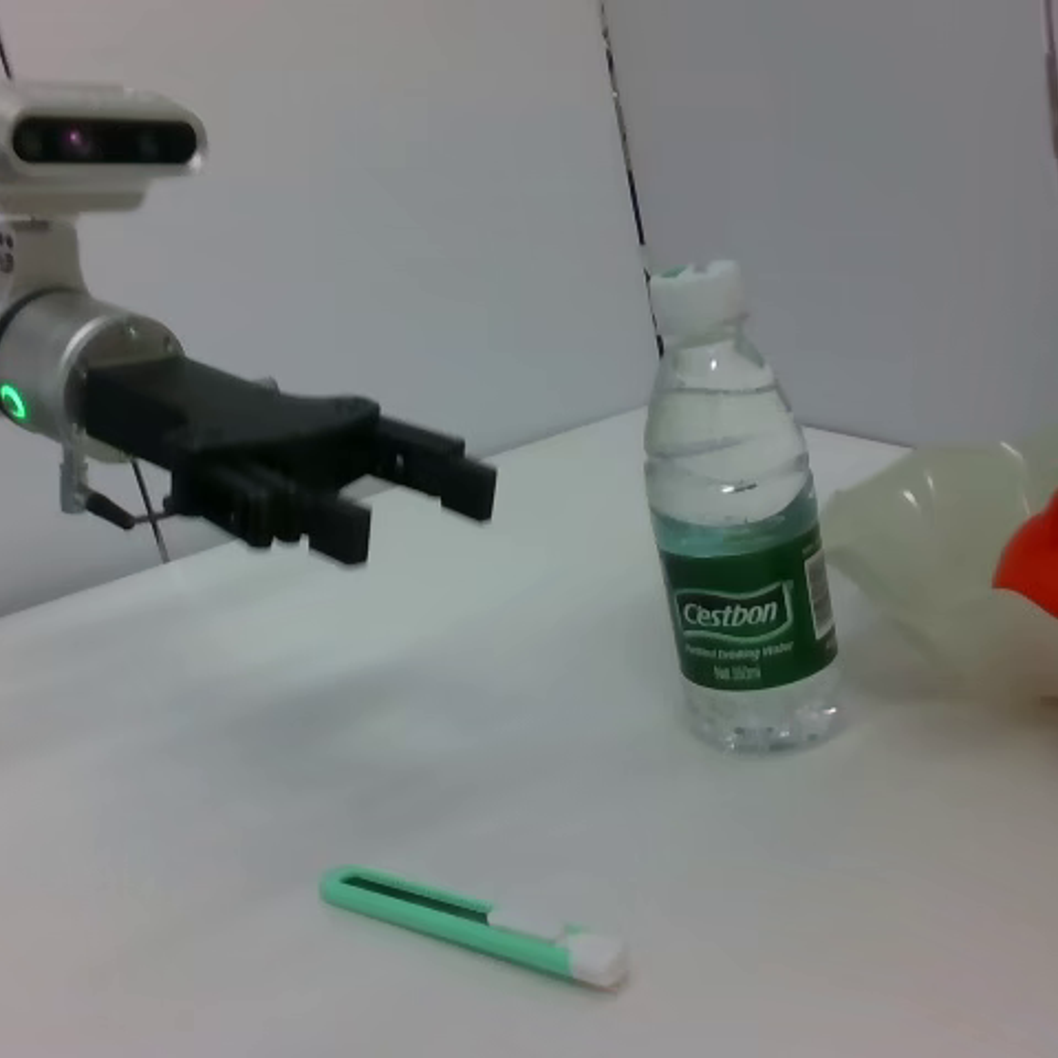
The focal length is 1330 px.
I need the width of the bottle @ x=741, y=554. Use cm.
around 5.8cm

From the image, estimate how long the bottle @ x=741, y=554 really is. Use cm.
around 17.7cm

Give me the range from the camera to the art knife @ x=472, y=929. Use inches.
around 16.4in

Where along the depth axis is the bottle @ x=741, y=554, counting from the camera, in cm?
around 46.9cm

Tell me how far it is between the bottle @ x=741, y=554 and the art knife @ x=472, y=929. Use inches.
around 6.2in

